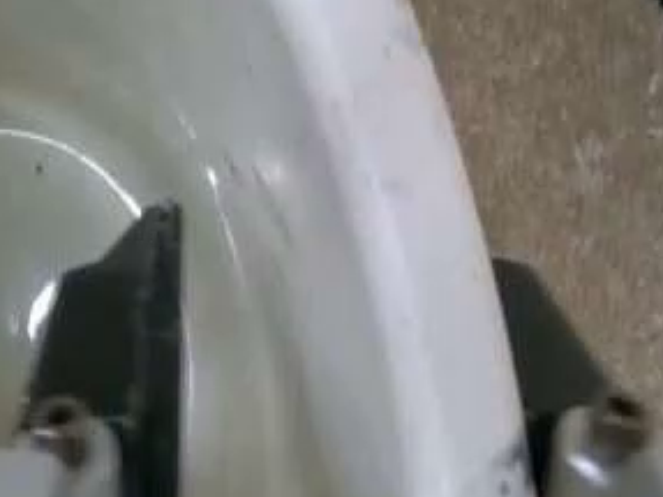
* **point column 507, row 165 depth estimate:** 35cm.
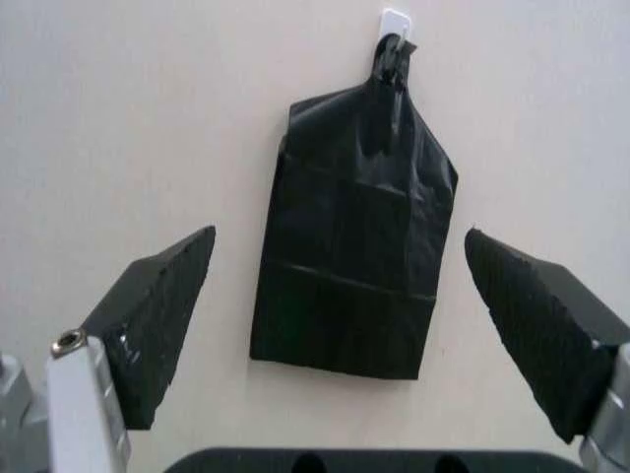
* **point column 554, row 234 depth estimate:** 63cm.
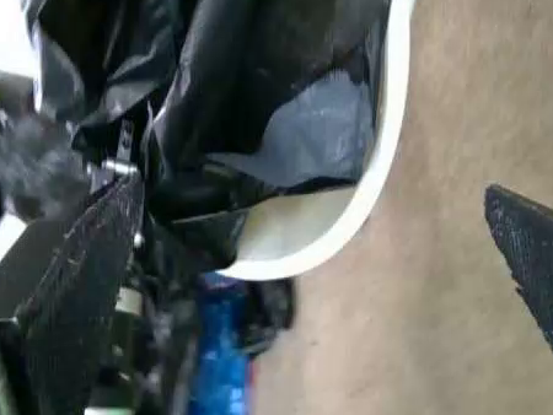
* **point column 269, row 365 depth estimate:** 79cm.
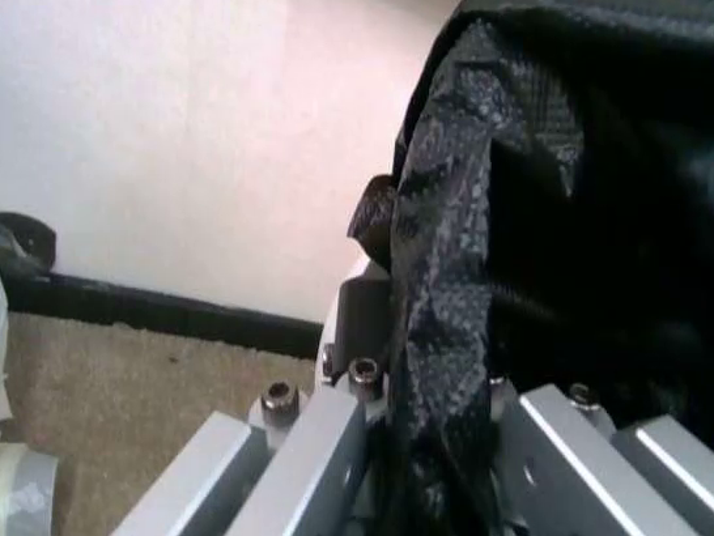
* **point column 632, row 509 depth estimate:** 6cm.
